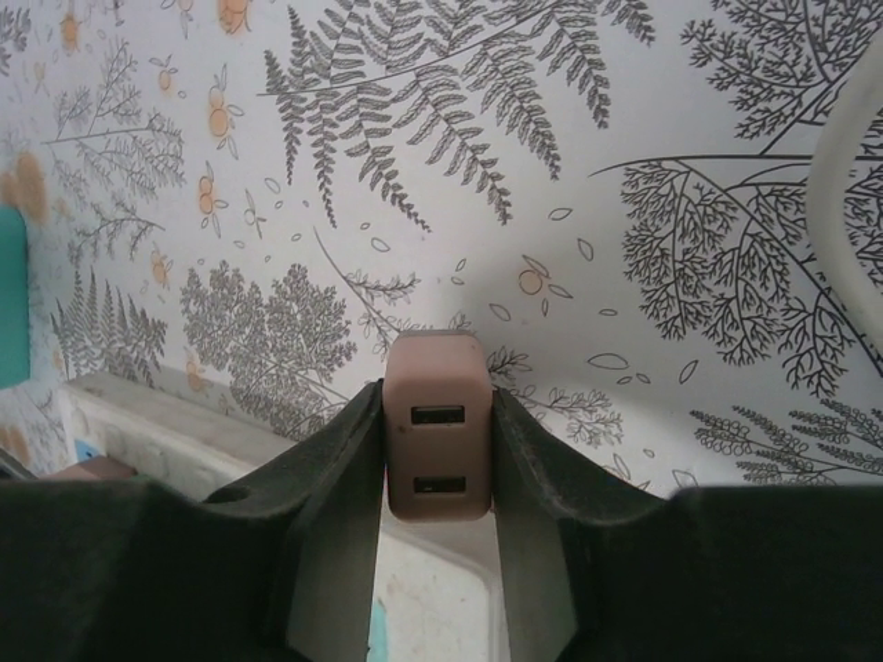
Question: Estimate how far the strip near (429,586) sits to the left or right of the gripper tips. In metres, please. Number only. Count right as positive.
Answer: -0.003

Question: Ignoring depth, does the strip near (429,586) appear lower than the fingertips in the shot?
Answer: yes

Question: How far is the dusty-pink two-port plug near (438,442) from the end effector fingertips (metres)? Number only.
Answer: 0.023

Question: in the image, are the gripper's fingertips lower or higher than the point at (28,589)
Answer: higher

